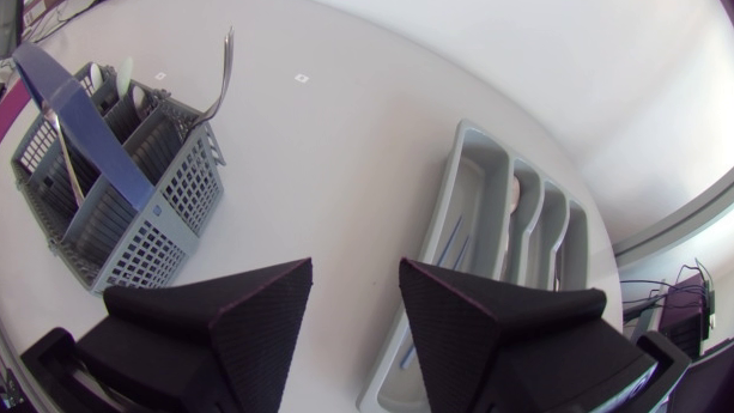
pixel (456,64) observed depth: 51 cm.
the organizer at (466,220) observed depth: 34 cm.
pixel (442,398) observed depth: 8 cm.
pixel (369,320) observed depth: 25 cm.
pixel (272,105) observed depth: 33 cm.
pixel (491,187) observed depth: 34 cm.
